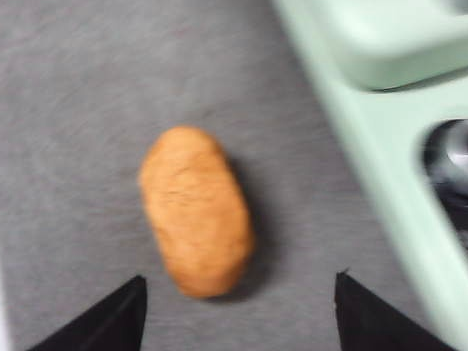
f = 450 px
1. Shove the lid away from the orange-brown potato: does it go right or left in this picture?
right
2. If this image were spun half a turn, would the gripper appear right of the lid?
yes
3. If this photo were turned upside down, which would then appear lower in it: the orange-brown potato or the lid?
the lid
